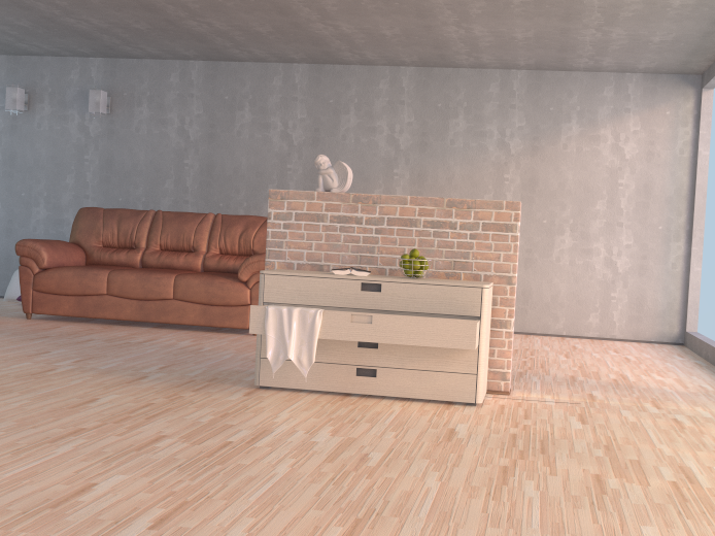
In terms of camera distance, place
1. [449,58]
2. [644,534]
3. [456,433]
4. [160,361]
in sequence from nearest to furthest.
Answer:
[644,534] < [456,433] < [160,361] < [449,58]

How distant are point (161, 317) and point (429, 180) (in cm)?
287

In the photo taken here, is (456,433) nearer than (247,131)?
Yes

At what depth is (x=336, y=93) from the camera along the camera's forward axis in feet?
29.0

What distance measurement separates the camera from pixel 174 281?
7.35 metres

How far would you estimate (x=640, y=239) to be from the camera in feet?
27.2

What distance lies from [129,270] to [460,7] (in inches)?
131

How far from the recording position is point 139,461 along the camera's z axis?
125 inches

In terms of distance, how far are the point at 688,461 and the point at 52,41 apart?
23.5ft

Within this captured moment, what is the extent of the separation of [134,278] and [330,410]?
3.59 meters

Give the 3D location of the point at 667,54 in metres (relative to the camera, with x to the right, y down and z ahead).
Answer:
(2.55, -1.76, 7.42)

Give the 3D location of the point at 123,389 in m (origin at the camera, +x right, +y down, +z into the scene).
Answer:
(-1.15, 0.60, 4.57)

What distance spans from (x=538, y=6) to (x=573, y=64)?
1.96m

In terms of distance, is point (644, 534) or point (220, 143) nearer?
point (644, 534)

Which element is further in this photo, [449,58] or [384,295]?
[449,58]

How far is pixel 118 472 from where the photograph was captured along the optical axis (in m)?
3.01

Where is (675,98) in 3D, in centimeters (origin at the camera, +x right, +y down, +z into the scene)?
(290, -155, 821)

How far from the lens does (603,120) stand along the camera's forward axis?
8339 millimetres

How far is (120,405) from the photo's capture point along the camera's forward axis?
4.14 metres

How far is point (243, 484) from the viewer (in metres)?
2.93

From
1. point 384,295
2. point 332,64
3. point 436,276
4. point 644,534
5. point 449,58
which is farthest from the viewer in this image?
point 332,64

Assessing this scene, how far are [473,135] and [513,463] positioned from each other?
5586mm

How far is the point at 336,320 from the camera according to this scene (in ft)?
14.6
